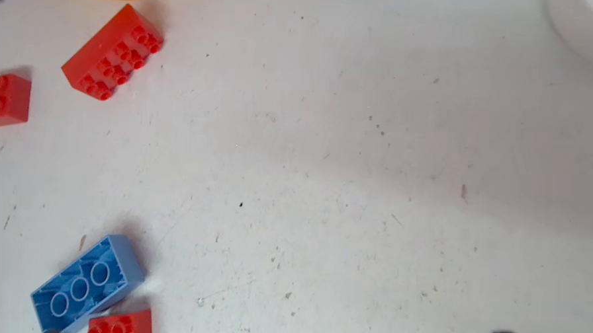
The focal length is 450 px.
[request] To group a napkin with the red lego located at (124, 43), which side of the photo, right or left, should it be placed on?
[reply] Left
[request] In a per-half count of items, which half's total, left or right, does the blue studded plastic brick located at (97, 280) not add to?
[reply] Right
[request] Reading the picture upward from its lower edge, which comes last, the red lego located at (124, 43) or the blue studded plastic brick located at (97, 280)?
[reply] The red lego
[request] In pixel coordinates where y counts downward from the top row, which of the blue studded plastic brick located at (97, 280) or the red lego located at (124, 43) has the smaller y value?
[reply] The red lego
